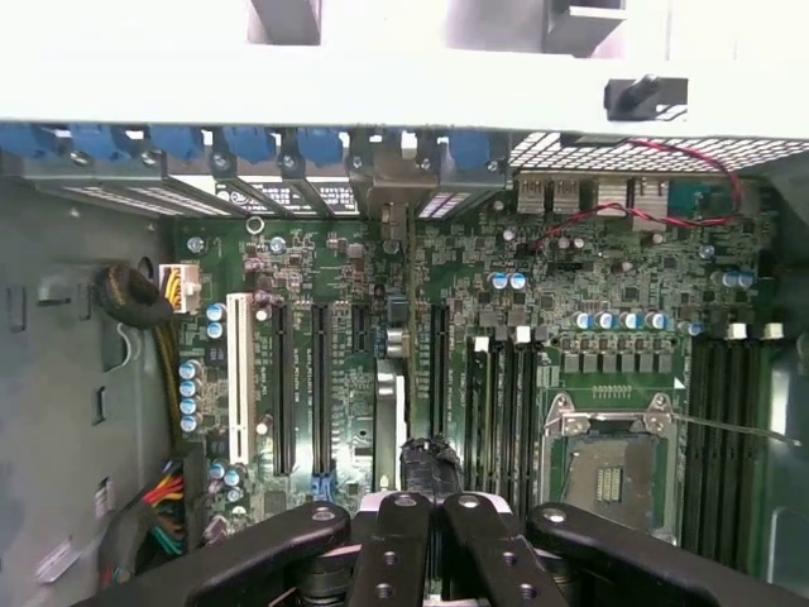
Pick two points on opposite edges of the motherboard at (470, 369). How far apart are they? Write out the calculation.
Real size: about 27.2 cm
Edge pixels: (181, 376), (690, 365)
Size in the image = sqrt((690 - 181)^2 + (376 - 365)^2) = 509 px
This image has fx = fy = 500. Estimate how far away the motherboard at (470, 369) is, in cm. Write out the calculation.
Depth = focal length * real size / size in the image = 500 * 27.2 / 509 = 26.7 cm
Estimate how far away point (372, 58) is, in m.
0.11
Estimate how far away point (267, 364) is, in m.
0.26
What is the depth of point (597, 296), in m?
0.27
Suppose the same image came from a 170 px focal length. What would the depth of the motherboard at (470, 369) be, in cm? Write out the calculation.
Depth = focal length * real size / size in the image = 170 * 27.2 / 509 = 9.1 cm
